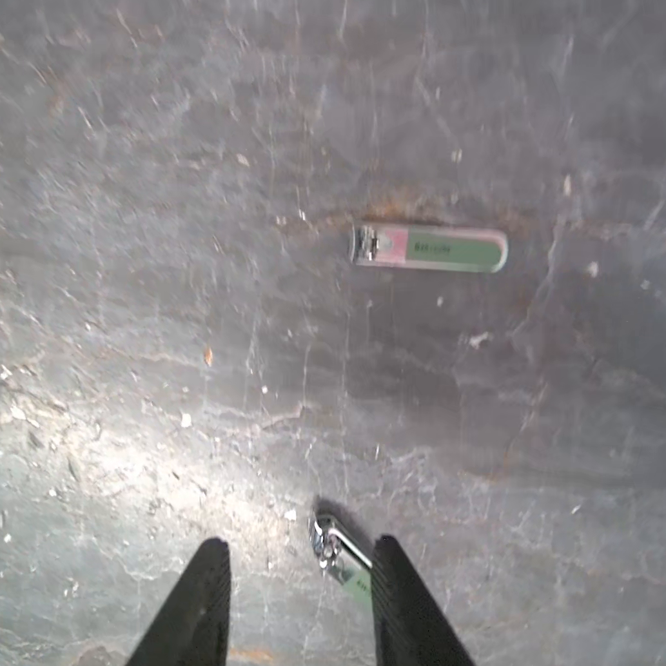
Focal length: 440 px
Would you say the small silver clipper at 340,558 is less than 6.2cm from the gripper's fingertips? (yes/no)
No
